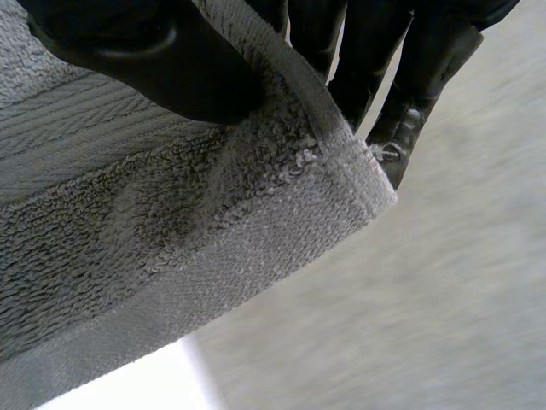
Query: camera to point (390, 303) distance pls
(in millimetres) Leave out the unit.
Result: 549
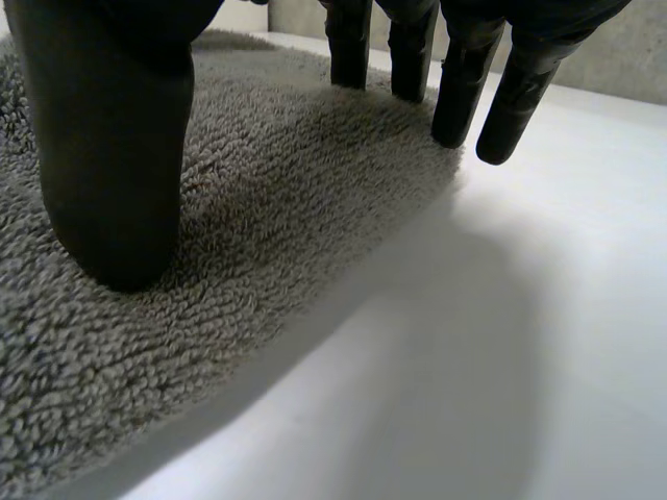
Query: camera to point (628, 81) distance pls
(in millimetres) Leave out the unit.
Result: 513
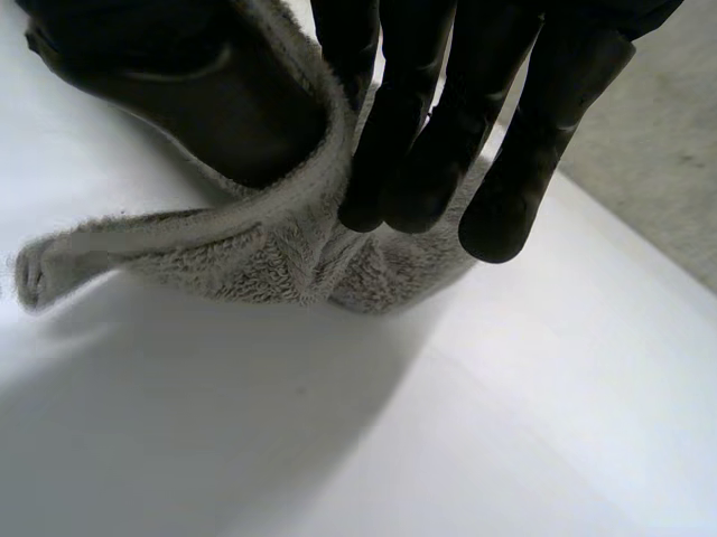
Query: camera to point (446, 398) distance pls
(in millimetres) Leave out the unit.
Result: 172
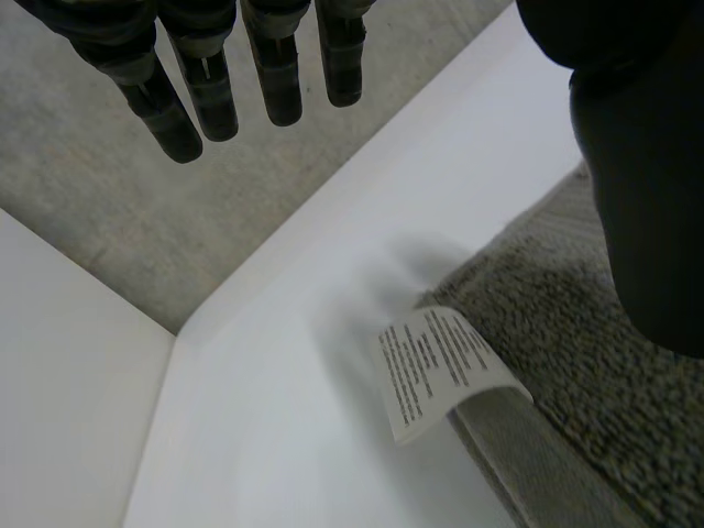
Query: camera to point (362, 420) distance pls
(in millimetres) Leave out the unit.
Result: 213
